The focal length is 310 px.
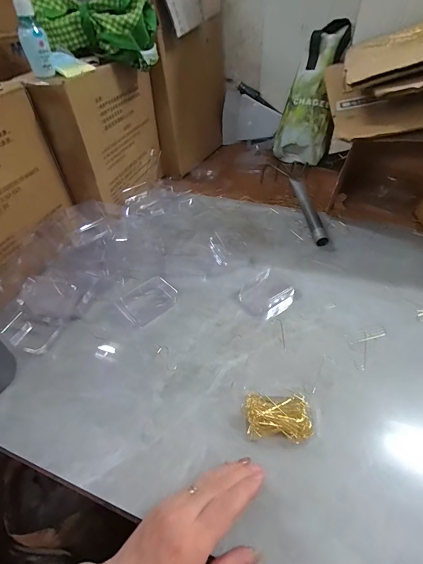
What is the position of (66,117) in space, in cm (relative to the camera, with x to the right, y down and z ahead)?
(-23.3, -26.5, 48.7)

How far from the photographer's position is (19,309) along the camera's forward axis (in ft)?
1.52

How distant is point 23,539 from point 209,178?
0.84 meters

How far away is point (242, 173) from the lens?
32.92 inches

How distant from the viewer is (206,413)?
0.36m

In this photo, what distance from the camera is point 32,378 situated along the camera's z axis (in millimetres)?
403

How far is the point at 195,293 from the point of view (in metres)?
0.51

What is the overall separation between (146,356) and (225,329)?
11.8 centimetres

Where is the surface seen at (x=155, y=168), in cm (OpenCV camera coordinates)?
(-14.2, -28.6, 76.7)

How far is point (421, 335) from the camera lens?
424 millimetres

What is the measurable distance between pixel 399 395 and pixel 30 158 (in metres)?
0.64

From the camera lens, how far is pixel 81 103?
49.5 cm

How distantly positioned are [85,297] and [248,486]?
35.1 centimetres

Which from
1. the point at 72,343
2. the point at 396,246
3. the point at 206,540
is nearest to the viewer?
the point at 206,540

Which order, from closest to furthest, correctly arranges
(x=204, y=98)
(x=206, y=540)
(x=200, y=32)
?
(x=206, y=540) < (x=200, y=32) < (x=204, y=98)

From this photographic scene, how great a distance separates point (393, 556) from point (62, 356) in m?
0.42

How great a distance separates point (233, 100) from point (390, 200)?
0.55 metres

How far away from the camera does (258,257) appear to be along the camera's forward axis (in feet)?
1.82

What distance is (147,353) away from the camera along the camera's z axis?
0.42m

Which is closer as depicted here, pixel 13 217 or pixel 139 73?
pixel 13 217

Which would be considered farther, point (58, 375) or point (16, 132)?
point (16, 132)

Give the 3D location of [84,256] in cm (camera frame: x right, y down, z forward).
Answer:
(-21.5, -4.2, 51.3)

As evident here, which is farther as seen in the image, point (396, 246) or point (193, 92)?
point (193, 92)
